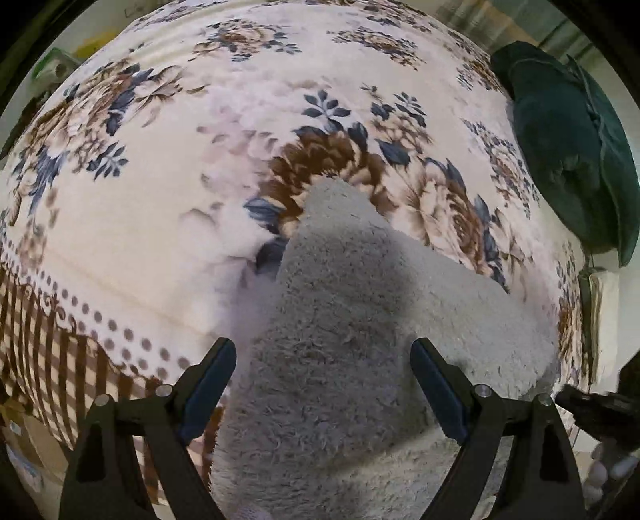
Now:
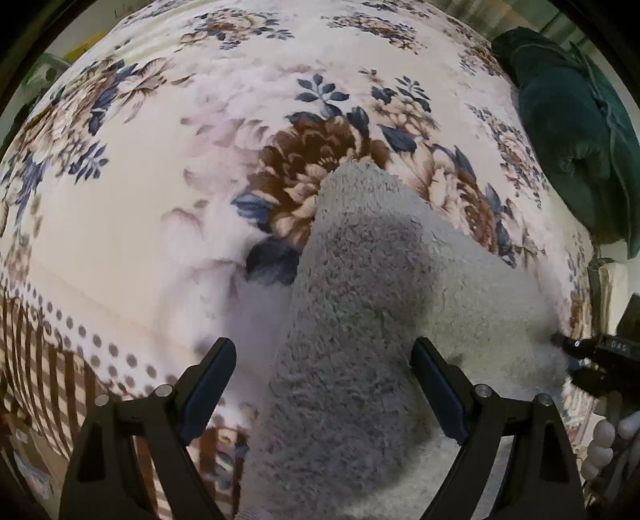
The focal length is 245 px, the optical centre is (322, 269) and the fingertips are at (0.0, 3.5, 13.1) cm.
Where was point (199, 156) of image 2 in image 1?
[214, 162]
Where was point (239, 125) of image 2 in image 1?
[250, 136]
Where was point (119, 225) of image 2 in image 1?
[138, 220]
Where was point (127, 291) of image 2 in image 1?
[145, 281]
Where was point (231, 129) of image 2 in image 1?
[244, 139]
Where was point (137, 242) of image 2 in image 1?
[156, 237]
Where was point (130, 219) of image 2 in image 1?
[150, 215]
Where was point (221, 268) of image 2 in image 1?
[234, 262]
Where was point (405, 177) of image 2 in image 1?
[398, 188]
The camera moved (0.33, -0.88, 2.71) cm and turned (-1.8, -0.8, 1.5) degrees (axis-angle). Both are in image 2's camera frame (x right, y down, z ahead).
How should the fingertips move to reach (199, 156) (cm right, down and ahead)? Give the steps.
Match in image 1: (214, 162)
Lens distortion: too large to triangulate
Depth: about 18.4 cm
Right of the camera: about -11.2 cm
Down from the camera: about -10.3 cm
From the fingertips = (right, down, depth) - fingertips = (-11.2, -10.3, 18.4) - (0.0, 3.5, 13.1) = (-11.2, -13.8, 5.3) cm
Would closing now pinch that exact spot? no
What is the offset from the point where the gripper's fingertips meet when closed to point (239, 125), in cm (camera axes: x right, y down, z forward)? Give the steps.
Match in image 1: (250, 136)
Lens distortion: too large to triangulate
Depth: about 19.9 cm
Right of the camera: about -8.1 cm
Down from the camera: about -14.0 cm
From the fingertips = (right, down, depth) - fingertips = (-8.1, -14.0, 19.9) - (0.0, 3.5, 13.1) = (-8.1, -17.5, 6.8) cm
Would closing now pinch that exact spot? no
